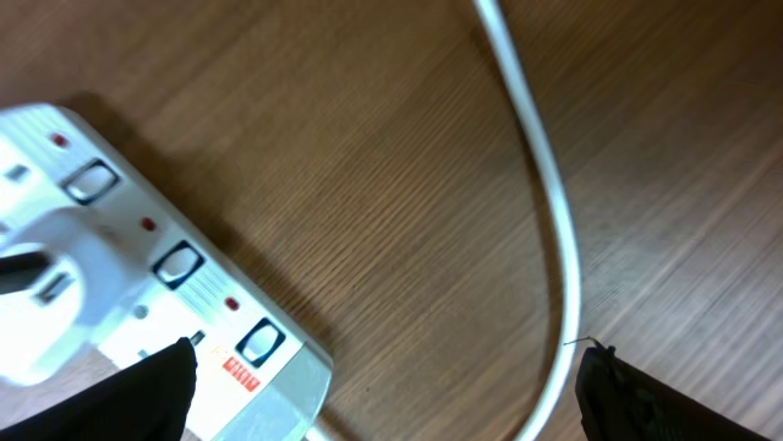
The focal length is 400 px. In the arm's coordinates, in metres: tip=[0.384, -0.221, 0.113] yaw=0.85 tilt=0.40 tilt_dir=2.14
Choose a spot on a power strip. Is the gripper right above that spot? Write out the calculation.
Power strip: at (264, 365)
Going straight down, the gripper lands at: (362, 274)
Offset right in the picture ≈ -0.048 m
Offset up in the picture ≈ -0.039 m
Picture right, in the arm's axes = (cos(yaw), sin(yaw)) = (cos(0.85), sin(0.85)) = (0.660, 0.751)
Picture up, in the arm's axes = (-sin(yaw), cos(yaw)) = (-0.751, 0.660)
Move = offset right * picture right + offset up * picture up = -0.048 * (0.660, 0.751) + (-0.039) * (-0.751, 0.660) = (-0.002, -0.062) m
Goal = tip + move = (0.384, -0.221) + (-0.002, -0.062) = (0.382, -0.283) m
Distance to move = sqrt((-0.002)^2 + (-0.062)^2) = 0.062 m
Lined up (within 0.02 m)? 0.062 >= 0.02, so no
